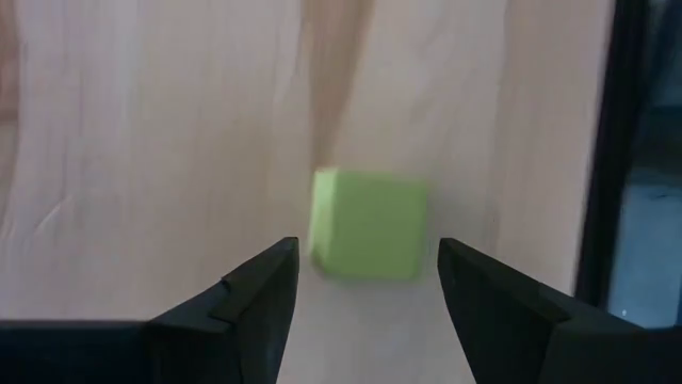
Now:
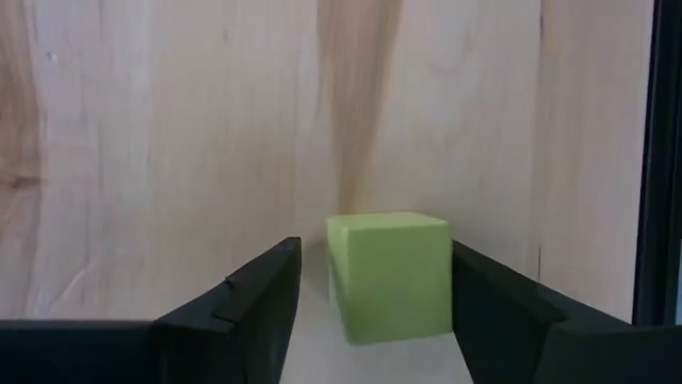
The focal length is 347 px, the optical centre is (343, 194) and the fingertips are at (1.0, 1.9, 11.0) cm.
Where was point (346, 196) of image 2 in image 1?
[320, 149]
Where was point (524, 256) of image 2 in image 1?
[482, 214]
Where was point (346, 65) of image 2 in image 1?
[325, 31]
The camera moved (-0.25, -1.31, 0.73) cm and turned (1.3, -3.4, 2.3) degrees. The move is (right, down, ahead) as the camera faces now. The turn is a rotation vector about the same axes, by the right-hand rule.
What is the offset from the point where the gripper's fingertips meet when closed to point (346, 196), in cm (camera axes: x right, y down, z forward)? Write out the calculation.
Same point in image 1: (320, 149)
Lens distortion: small
Without the rotation = (320, 149) rotated by (-1.3, 3.4, -2.3) degrees = (339, 158)
Parallax in y = 158 − 196 = -38 px
Pixels from centre = 158 − 194 = -36 px
Depth = (focal length × move down − pixels from centre × move ahead) / parallax = (347 × (-1.31) − (-36) × 0.73) / (-38) = (-454.57 − (-26.28)) / (-38) = -428.29 / (-38) = 11.3 cm
Right of the camera = (x − centre x) × depth / focal length = (346 − 343) × 11.3 / 347 = 0.1 cm
Down from the camera = (y − centre y) × depth / focal length = (196 − 194) × 11.3 / 347 = 0.1 cm
Offset = (right, down, depth) − fingertips = (0.1, 0.1, 11.3) − (1.0, 1.9, 11.0) = (-0.9, -1.8, 0.3) cm
Is that point where the fingertips would close? maybe
